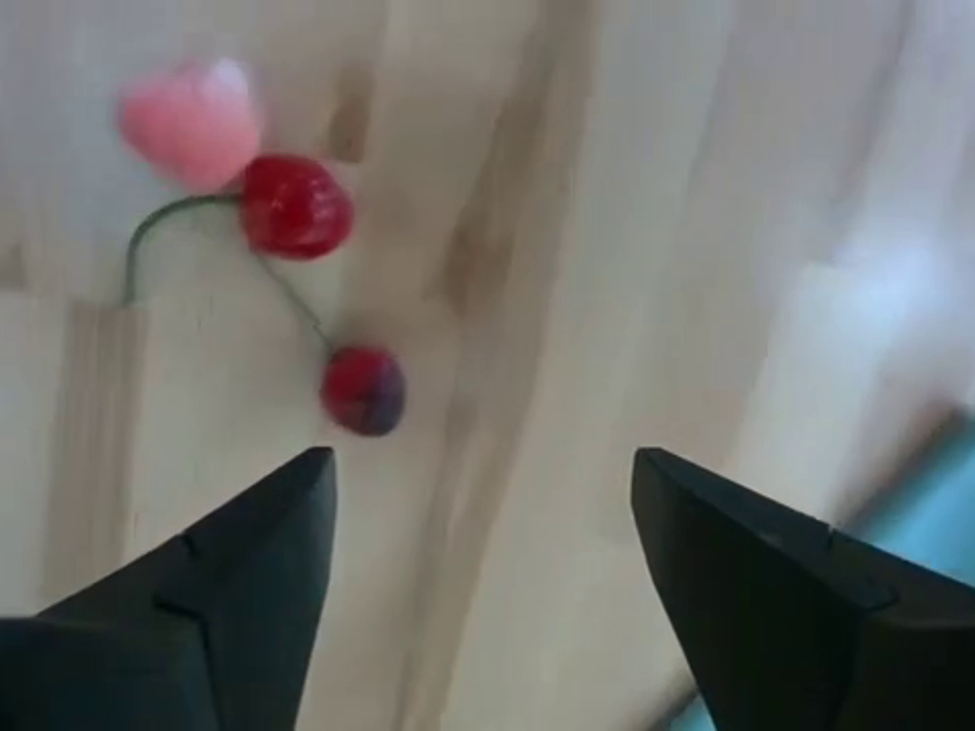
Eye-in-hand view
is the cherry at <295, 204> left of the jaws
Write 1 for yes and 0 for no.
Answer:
1
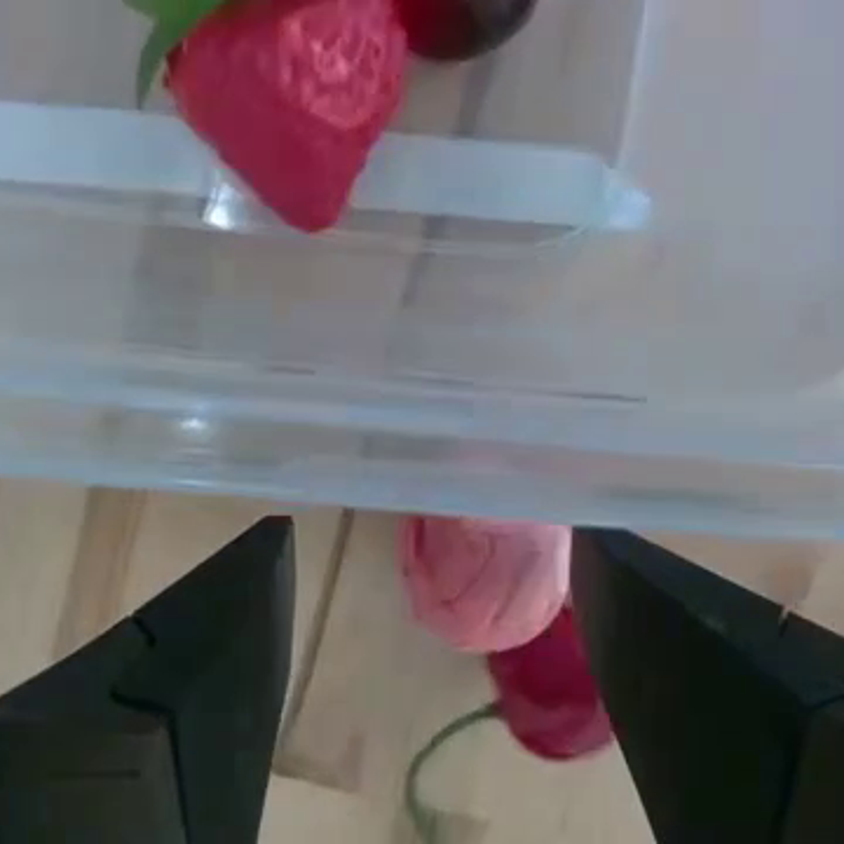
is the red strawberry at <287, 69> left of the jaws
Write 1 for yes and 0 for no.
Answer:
1
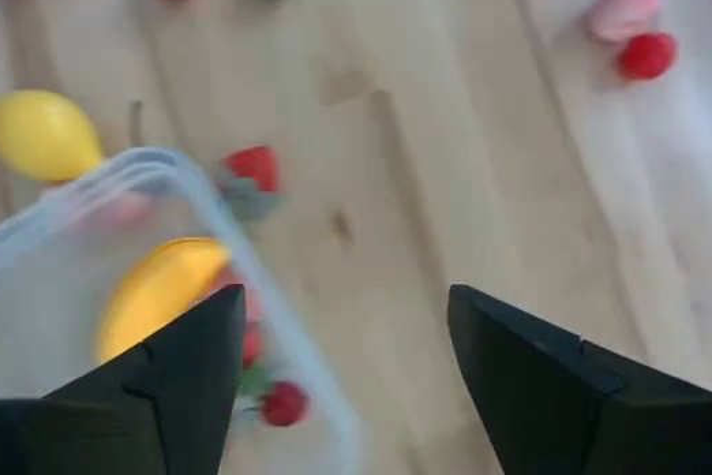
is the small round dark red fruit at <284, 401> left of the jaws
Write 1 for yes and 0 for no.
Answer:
1
